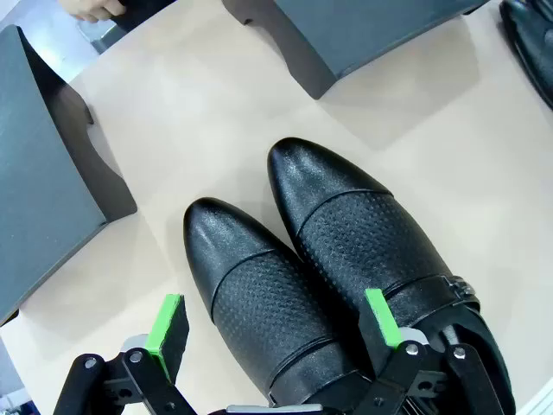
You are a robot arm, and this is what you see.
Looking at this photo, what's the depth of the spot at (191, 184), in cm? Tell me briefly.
27.0 centimeters from the camera.
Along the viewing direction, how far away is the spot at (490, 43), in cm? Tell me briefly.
The depth is 25.7 centimeters.
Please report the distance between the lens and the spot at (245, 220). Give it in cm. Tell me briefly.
Approximately 22.9 centimeters.
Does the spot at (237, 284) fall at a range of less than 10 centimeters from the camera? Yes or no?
no
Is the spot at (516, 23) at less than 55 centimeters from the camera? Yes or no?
yes
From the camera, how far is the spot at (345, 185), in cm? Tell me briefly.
About 21.3 centimeters.
